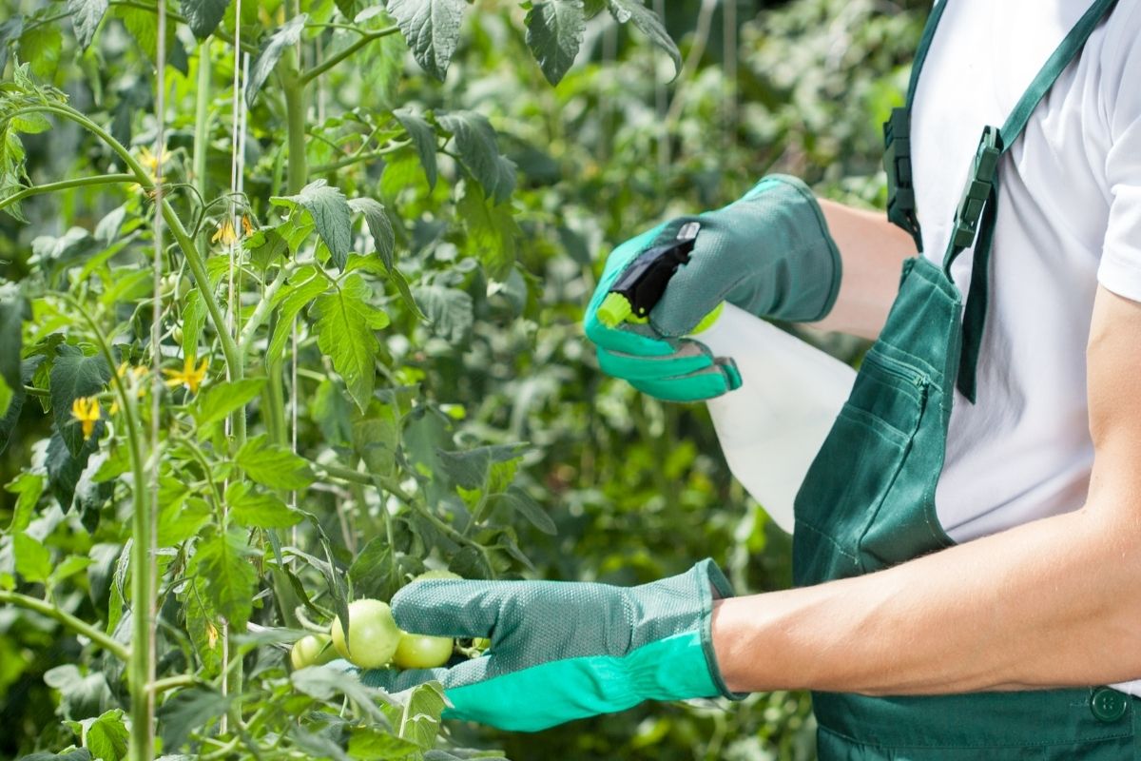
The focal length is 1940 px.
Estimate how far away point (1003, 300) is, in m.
1.27
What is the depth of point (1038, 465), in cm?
127.2
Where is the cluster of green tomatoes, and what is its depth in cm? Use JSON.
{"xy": [377, 639], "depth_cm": 121.4}
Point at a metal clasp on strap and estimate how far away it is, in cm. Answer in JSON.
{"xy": [900, 171], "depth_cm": 142.9}
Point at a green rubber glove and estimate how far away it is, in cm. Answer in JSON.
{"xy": [566, 646], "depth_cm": 123.9}
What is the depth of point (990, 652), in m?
1.19
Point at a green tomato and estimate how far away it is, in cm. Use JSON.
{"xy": [367, 634], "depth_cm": 121.1}
